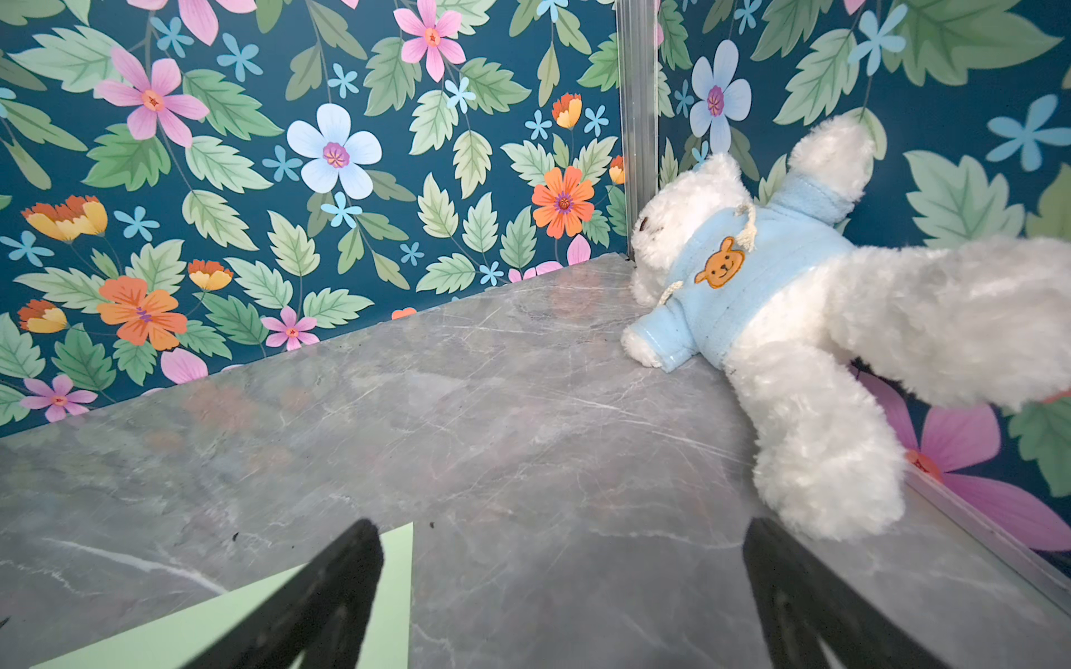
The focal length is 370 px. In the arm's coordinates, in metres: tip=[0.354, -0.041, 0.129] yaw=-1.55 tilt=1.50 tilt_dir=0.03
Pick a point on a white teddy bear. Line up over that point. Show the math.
White teddy bear: pixel (764, 294)
Going straight down, the gripper lands: below the picture
Error right in the picture: about 0.137 m
Error up in the picture: about 0.176 m
Picture right, in the arm's axes = (cos(yaw), sin(yaw)) = (cos(-1.55), sin(-1.55)) = (0.021, -1.000)
Picture up, in the arm's axes = (-sin(yaw), cos(yaw)) = (1.000, 0.021)
Move = error right * picture right + error up * picture up = 0.137 * (0.021, -1.000) + 0.176 * (1.000, 0.021) = (0.179, -0.133) m
Target = tip + move = (0.354, -0.041) + (0.179, -0.133) = (0.533, -0.174) m
Length of the move = sqrt(0.179^2 + (-0.133)^2) = 0.223 m
Lined up before moving (within 0.02 m)? 0.223 >= 0.02, so no
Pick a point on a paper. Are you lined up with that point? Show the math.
Paper: pixel (162, 644)
Going straight down, the gripper lands: below the picture
Error right in the picture: about -0.241 m
Error up in the picture: about 0.037 m
Picture right, in the arm's axes = (cos(yaw), sin(yaw)) = (cos(-1.55), sin(-1.55)) = (0.021, -1.000)
Picture up, in the arm's axes = (-sin(yaw), cos(yaw)) = (1.000, 0.021)
Move = error right * picture right + error up * picture up = -0.241 * (0.021, -1.000) + 0.037 * (1.000, 0.021) = (0.032, 0.242) m
Target = tip + move = (0.354, -0.041) + (0.032, 0.242) = (0.386, 0.201) m
Length of the move = sqrt(0.032^2 + 0.242^2) = 0.244 m
Lined up (within 0.02 m)? 0.244 >= 0.02, so no
